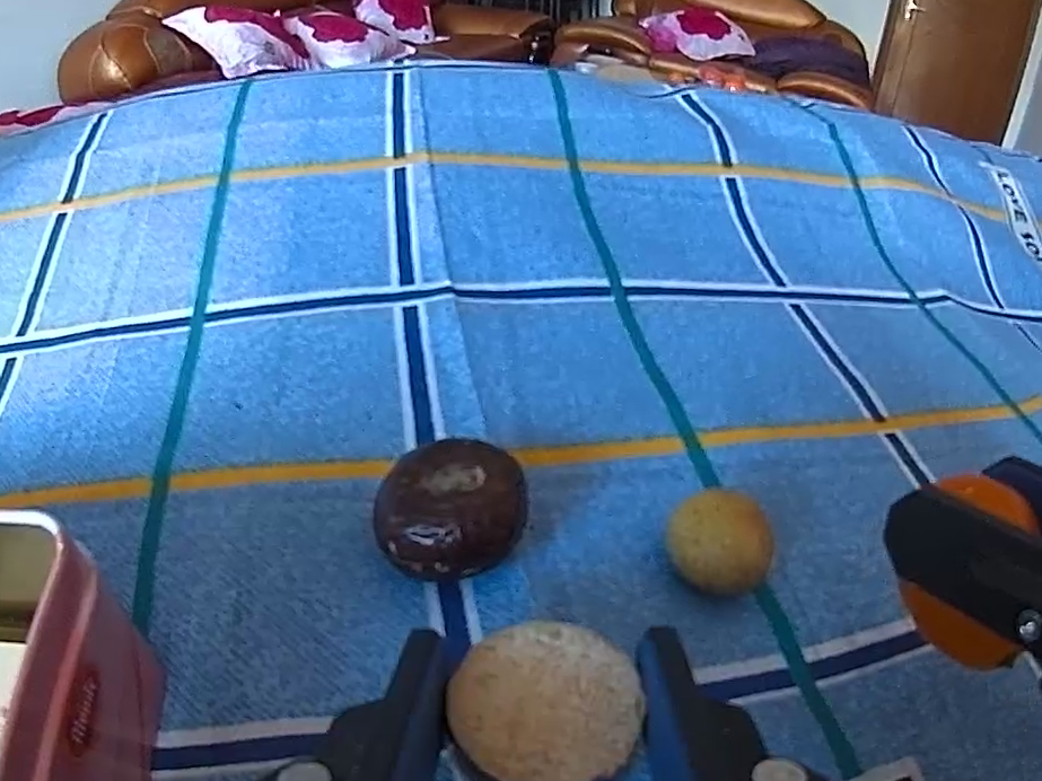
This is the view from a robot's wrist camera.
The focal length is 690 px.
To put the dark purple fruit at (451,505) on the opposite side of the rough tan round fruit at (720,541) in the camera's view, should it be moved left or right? Right.
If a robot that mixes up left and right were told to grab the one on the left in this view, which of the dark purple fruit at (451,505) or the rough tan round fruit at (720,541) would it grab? The rough tan round fruit.
